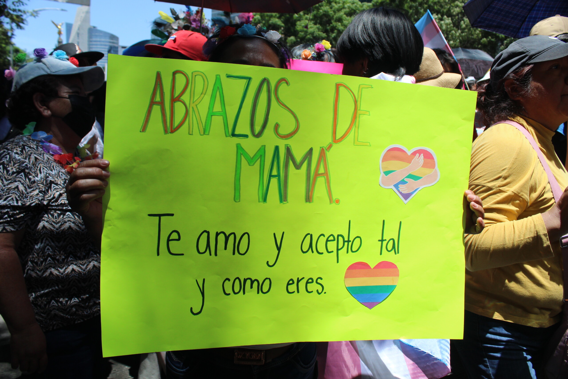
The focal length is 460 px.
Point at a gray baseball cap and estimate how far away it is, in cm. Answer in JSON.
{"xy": [58, 68], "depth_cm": 130.3}
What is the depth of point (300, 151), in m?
0.907
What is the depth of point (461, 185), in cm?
95.7
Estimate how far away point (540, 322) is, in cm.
104.1
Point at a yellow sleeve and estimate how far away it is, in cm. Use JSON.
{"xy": [505, 202], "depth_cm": 100.3}
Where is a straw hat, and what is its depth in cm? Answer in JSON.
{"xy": [435, 72], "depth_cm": 151.8}
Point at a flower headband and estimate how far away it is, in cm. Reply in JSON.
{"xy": [241, 32], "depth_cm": 107.8}
